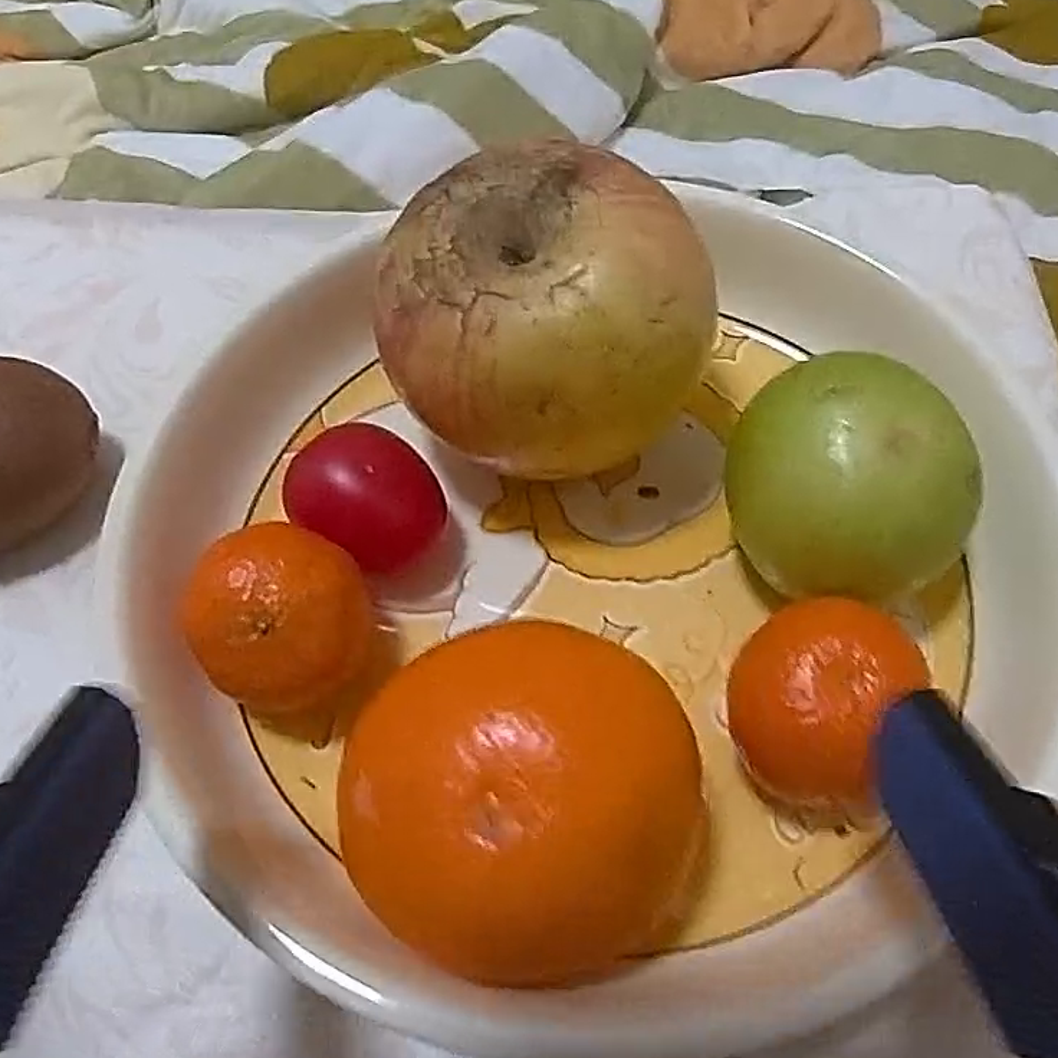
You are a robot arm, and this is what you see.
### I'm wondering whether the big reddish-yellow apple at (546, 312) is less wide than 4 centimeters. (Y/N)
N

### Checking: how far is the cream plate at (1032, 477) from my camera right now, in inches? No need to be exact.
Somewhere near 6 inches.

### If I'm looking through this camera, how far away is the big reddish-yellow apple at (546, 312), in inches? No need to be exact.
Its depth is about 6 inches.

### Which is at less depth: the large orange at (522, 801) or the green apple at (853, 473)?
Looks like the large orange.

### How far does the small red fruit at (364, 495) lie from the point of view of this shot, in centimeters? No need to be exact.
17 centimeters, roughly.

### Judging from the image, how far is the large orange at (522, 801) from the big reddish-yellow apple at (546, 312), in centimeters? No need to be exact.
Around 8 centimeters, point to point.

